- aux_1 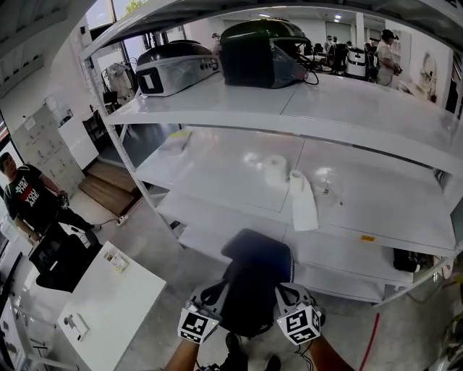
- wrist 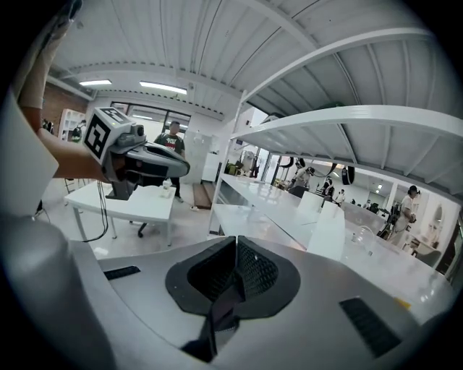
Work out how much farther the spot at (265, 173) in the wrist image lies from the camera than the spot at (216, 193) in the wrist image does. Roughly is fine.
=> approximately 0.2 meters
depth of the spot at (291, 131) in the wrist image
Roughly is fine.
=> approximately 0.6 meters
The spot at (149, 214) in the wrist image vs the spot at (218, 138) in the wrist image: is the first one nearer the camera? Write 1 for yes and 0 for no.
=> 1
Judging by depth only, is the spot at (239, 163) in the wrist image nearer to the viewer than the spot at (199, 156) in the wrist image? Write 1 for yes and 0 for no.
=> 0
